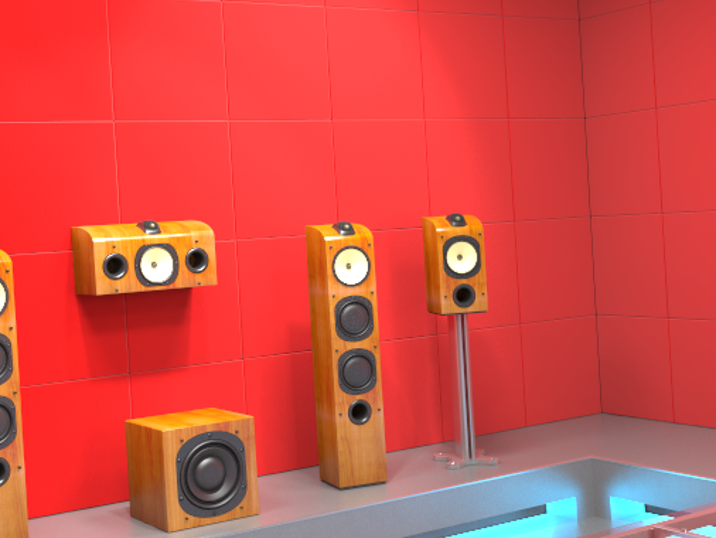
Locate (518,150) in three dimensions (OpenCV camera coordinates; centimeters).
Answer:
(78, -58, 608)

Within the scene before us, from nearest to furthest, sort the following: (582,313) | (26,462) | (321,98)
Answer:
1. (26,462)
2. (321,98)
3. (582,313)

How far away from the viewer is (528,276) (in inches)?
241

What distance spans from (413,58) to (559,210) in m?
1.11

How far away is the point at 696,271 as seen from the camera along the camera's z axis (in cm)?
575

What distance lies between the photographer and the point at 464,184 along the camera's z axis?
591 centimetres

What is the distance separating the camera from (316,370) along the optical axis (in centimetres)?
511

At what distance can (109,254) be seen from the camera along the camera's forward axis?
15.5ft

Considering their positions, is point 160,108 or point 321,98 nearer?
point 160,108

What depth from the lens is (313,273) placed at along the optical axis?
5.06m

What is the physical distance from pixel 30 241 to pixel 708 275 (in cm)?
298

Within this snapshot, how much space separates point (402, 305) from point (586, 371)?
46.3 inches

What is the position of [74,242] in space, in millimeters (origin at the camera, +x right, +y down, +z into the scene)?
(-1089, -102, 4879)

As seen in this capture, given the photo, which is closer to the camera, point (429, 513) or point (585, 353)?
point (429, 513)

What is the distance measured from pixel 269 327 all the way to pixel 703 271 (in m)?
2.01

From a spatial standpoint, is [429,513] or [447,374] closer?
[429,513]

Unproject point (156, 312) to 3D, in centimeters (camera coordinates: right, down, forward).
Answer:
(-81, 17, 509)

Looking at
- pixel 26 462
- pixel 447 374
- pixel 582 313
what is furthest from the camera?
pixel 582 313

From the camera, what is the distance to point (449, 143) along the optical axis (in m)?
5.86

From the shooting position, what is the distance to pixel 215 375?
17.1 ft

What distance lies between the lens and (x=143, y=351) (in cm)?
506

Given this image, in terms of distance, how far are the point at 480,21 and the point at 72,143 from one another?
211 centimetres

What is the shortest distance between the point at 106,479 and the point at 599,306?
266 centimetres
